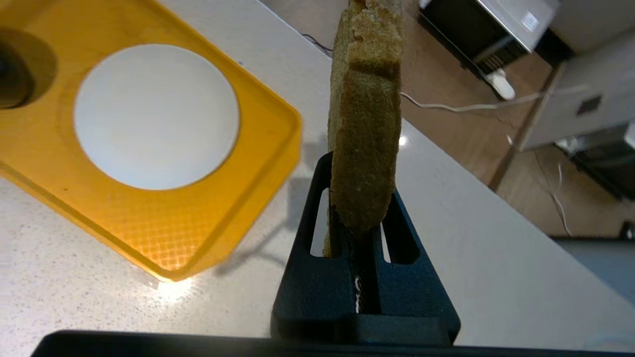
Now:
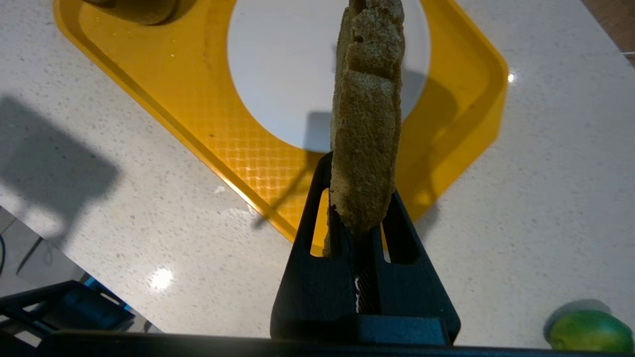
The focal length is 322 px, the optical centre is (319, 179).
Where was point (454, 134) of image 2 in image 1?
[268, 164]
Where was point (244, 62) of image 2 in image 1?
[89, 128]
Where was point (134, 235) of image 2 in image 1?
out of view
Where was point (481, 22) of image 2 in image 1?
[276, 88]
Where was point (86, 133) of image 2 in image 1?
out of view
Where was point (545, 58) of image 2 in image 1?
[327, 107]
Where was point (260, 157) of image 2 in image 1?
[110, 201]
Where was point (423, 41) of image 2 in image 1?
[231, 102]
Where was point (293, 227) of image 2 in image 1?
[145, 257]
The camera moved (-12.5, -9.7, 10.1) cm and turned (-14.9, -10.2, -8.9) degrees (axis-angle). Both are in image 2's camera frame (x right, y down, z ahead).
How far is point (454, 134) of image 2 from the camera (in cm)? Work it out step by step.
In image 1: (268, 164)
Lens distortion: small
With the camera's turn undone = (268, 164) rotated by (14.9, 10.2, 8.9) degrees = (335, 74)
Shift in x = 335 − 454 = -119 px
Pixels from centre = 335 − 319 = 16 px
Depth = (focal length × move right − pixels from centre × move ahead) ÷ shift = (322 × (-12.5) − 16 × 10.1) ÷ (-119) = (-4025 − 161.6) ÷ (-119) = -4186.6 ÷ (-119) = 35.2 cm
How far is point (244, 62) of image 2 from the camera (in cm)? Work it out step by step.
In image 1: (89, 128)
Lens distortion: small
With the camera's turn undone = (89, 128) rotated by (14.9, 10.2, 8.9) degrees = (167, 15)
Shift in x = 167 − 244 = -77 px
Pixels from centre = 167 − 319 = -152 px
Depth = (focal length × move right − pixels from centre × move ahead) ÷ shift = (322 × (-12.5) − (-152) × 10.1) ÷ (-77) = (-4025 − (-1535.2)) ÷ (-77) = -2489.8 ÷ (-77) = 32.3 cm
